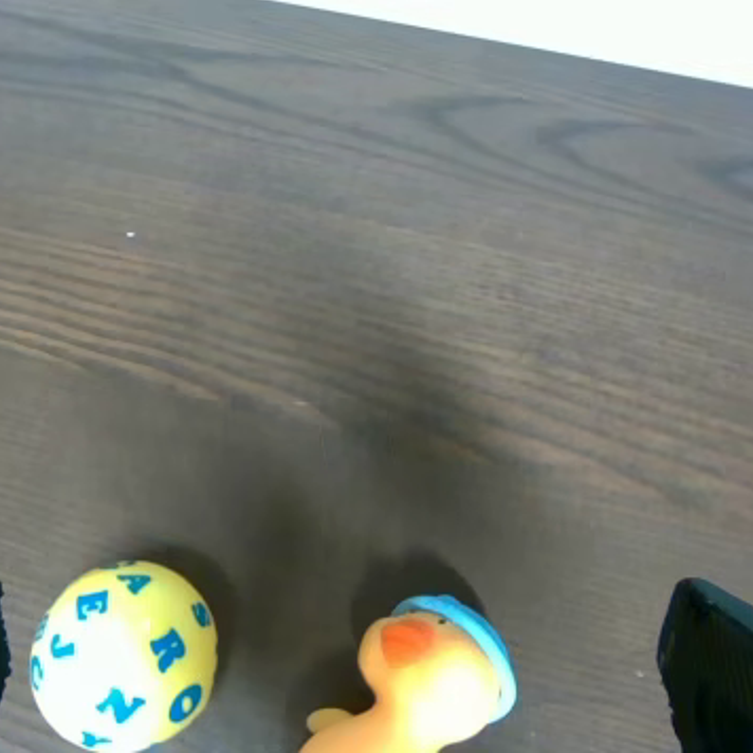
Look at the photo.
Q: For a straight-on approach to the yellow ball, what lateral and vertical repositioning does the gripper need first?
A: 6.6 cm to the left / 10.9 cm down
Q: Along the approach vector, what's the offset from the TCP to the yellow ball?
A: 9.4 cm
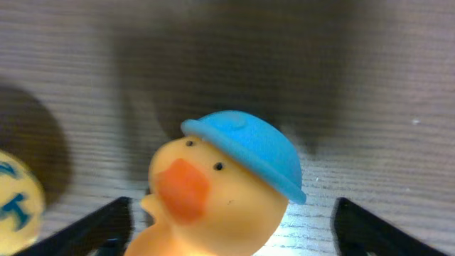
Q: For a straight-on approach to the yellow ball, what lateral and vertical repositioning does the gripper need first?
A: 8.5 cm to the left / 0.3 cm up
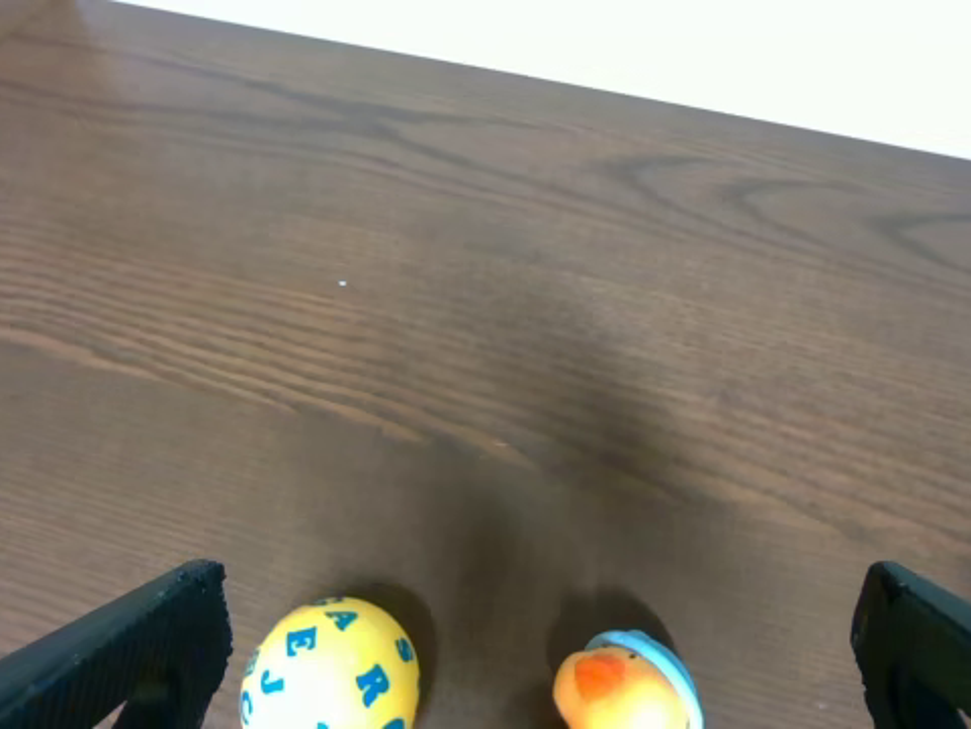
Q: For a straight-on approach to the yellow ball, what lateral and vertical repositioning does the gripper need first?
A: 7.0 cm to the left / 12.6 cm down
